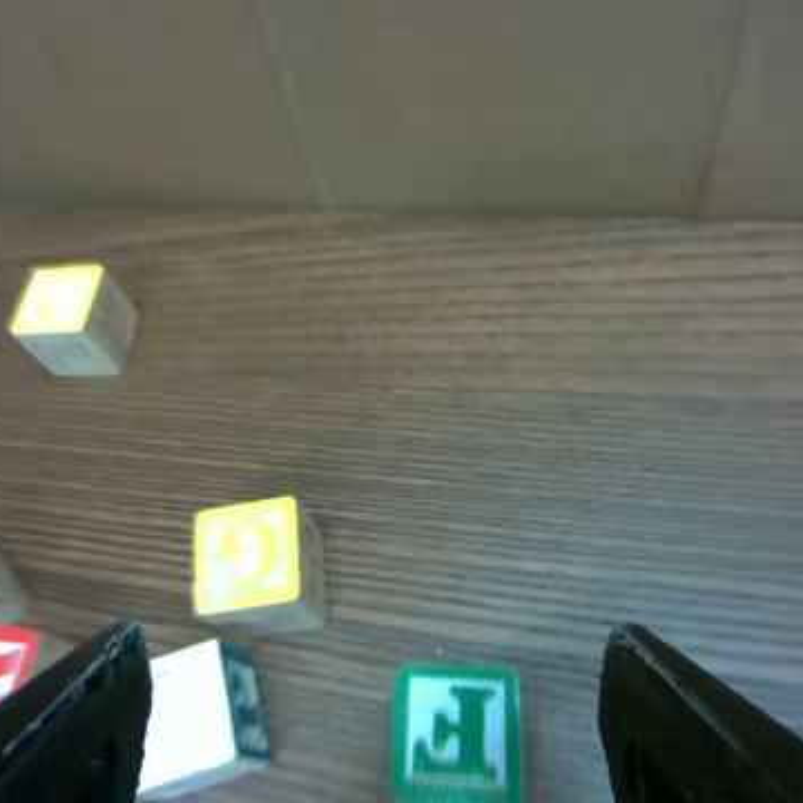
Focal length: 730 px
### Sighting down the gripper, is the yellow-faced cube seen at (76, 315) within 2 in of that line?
No.

